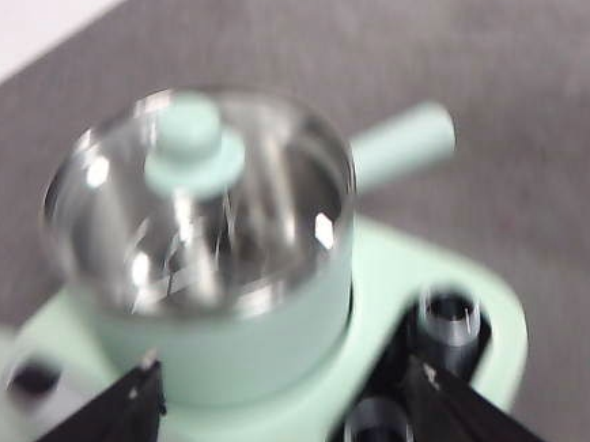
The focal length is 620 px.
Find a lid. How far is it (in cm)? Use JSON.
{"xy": [229, 166], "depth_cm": 30.4}
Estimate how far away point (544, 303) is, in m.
0.424
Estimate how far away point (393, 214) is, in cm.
49.3
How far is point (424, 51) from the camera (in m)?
0.652
